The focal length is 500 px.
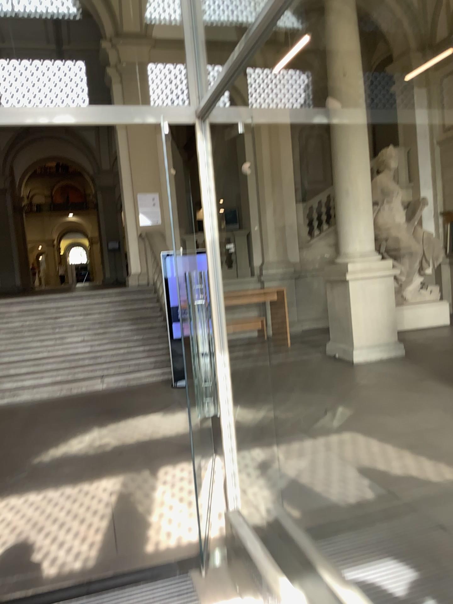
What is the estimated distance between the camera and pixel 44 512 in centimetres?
333

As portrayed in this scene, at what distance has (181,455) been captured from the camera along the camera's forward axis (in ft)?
13.8

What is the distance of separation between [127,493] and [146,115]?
253cm

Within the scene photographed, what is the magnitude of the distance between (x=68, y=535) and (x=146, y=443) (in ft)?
5.11

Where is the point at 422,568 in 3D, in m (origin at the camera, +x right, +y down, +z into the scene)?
(0.95, 1.32, 2.42)

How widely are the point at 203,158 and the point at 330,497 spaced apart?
7.44ft

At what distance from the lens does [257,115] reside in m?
2.49

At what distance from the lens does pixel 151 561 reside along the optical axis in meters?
2.69

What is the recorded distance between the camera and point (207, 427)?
196 inches

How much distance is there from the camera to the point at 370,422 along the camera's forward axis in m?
4.57

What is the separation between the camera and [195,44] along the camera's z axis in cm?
256

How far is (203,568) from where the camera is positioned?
265 centimetres

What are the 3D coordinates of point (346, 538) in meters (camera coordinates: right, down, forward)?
(0.66, 1.33, 2.74)

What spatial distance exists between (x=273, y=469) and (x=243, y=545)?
167 cm

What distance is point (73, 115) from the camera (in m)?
2.44

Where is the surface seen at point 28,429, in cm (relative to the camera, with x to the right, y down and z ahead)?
(-195, 133, 497)
